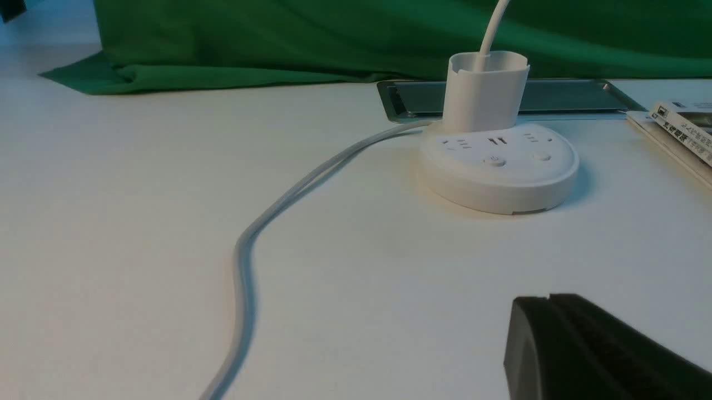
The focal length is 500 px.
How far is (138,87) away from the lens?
575mm

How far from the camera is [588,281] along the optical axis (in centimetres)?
34.2

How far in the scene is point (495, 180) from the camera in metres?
0.386

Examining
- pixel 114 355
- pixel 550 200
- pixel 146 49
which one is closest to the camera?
pixel 114 355

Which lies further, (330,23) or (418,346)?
(330,23)

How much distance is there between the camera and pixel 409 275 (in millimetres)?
344

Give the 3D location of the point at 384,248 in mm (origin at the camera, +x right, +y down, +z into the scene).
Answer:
(19, 31, 367)

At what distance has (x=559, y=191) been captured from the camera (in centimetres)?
39.4

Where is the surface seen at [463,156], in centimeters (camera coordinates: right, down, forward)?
(8.5, -4.0, 40.9)

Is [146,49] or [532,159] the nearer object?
[532,159]

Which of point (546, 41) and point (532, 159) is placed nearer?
point (532, 159)

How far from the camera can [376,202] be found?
0.413m

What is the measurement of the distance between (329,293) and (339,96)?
31.5 centimetres

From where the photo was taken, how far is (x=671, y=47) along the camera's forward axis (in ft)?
2.098

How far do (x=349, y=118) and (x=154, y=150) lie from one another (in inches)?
7.80

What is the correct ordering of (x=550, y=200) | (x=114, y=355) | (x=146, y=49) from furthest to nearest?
1. (x=146, y=49)
2. (x=550, y=200)
3. (x=114, y=355)

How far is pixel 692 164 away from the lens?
1.519 feet

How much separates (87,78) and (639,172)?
0.611 metres

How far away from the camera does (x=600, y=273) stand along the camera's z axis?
0.349 meters

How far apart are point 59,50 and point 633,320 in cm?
73.9

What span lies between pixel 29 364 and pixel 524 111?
502mm

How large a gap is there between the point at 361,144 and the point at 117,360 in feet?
0.951

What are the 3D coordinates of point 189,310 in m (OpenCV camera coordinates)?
(-0.106, 0.066, 0.316)
